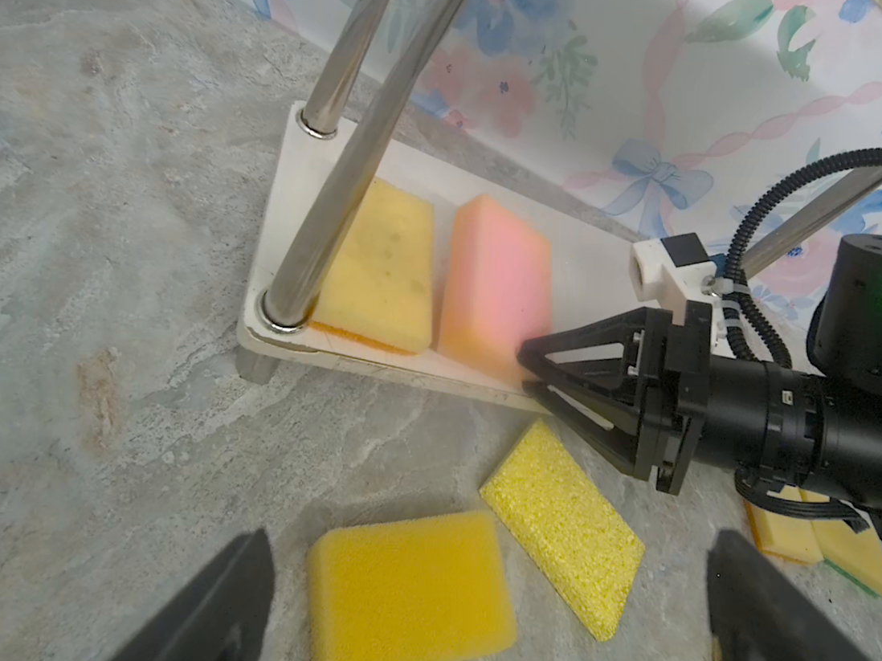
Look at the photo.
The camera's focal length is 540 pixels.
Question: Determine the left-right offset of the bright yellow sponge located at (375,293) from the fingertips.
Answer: 6.2 centimeters left.

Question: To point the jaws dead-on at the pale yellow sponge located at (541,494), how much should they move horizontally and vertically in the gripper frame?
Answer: The gripper should go 4.1 centimeters right and 23.3 centimeters down.

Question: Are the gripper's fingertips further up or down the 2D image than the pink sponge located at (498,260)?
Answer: In the 2D image, the gripper's fingertips appear further down.

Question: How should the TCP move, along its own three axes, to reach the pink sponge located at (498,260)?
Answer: In the end effector's own frame, reaching the pink sponge located at (498,260) takes a move of 1.1 centimeters right, 7.7 centimeters down and 25.5 centimeters forward.

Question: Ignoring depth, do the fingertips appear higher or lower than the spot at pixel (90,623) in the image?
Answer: The fingertips are higher in the image.

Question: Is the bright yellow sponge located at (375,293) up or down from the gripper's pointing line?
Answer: You'd move down.

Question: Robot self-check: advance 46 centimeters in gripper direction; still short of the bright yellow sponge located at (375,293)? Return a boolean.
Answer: False

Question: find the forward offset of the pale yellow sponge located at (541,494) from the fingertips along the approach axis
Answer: Around 21.3 centimeters to go.

